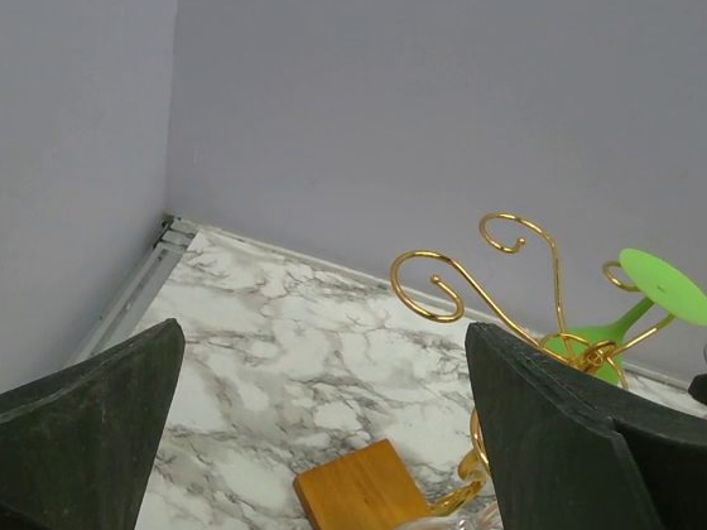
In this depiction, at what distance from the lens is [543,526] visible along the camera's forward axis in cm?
9.3

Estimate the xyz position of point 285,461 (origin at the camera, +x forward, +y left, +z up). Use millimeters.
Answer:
(529, 73, -213)

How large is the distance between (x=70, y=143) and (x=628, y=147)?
24.90 inches

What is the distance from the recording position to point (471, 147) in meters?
0.652

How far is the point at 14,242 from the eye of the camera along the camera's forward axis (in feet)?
1.353

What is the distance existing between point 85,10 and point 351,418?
0.493m

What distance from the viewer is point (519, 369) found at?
10.6cm

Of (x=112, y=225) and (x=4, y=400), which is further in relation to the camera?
(x=112, y=225)

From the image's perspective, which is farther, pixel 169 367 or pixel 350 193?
pixel 350 193

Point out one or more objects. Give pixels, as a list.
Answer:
- rack [491, 304]

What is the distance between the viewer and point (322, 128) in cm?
66.4

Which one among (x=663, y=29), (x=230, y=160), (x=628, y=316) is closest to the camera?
(x=628, y=316)

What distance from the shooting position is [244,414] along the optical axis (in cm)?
55.4

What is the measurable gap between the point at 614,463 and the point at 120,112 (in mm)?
582

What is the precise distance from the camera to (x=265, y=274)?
732 mm

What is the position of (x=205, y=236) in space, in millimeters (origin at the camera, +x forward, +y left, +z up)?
(751, 226, 43)

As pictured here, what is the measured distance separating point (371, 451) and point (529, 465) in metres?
0.478

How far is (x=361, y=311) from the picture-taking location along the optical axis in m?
0.737
